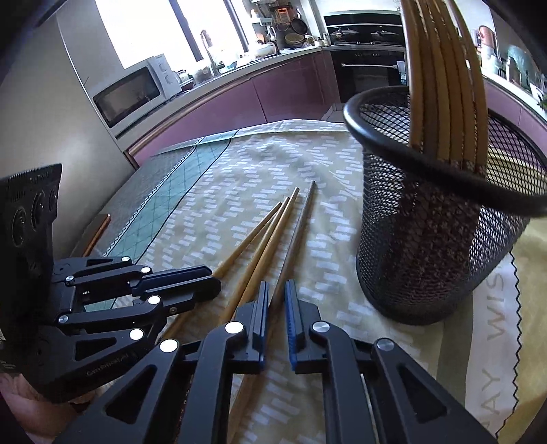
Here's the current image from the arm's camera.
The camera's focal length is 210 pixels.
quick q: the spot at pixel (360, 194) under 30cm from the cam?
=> yes
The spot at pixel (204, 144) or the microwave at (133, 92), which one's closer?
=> The spot at pixel (204, 144) is nearer the lens.
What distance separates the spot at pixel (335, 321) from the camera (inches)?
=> 4.2in, roughly.
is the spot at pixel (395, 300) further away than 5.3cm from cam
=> yes
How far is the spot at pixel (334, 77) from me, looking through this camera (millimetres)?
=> About 1629mm from the camera.
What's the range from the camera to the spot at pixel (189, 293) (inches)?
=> Roughly 4.8in.
